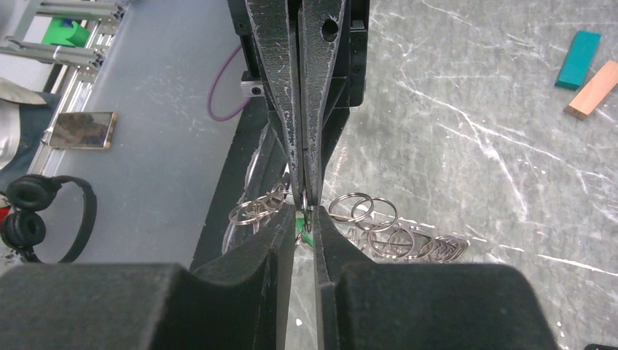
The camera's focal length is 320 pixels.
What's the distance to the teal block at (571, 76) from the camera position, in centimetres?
Roughly 39.5 cm from the viewpoint.
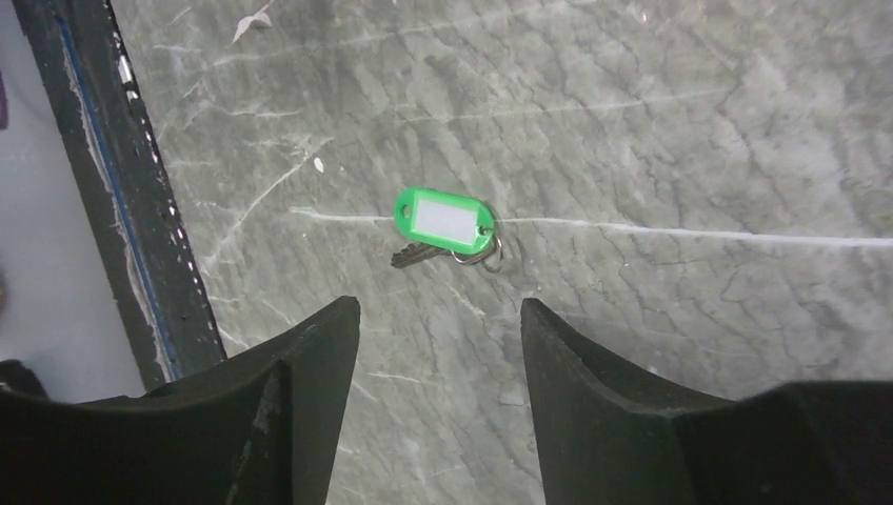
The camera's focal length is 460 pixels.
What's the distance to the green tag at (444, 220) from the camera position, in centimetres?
Roughly 18.5 cm from the viewpoint.
